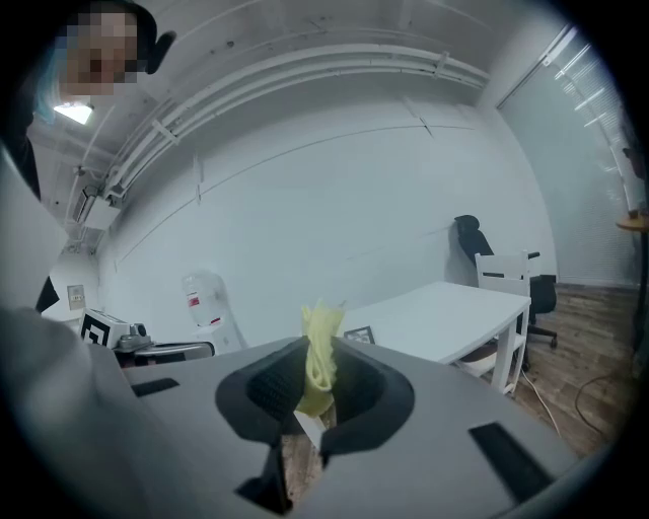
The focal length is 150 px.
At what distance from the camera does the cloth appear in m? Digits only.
0.095

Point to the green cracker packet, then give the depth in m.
Not found.

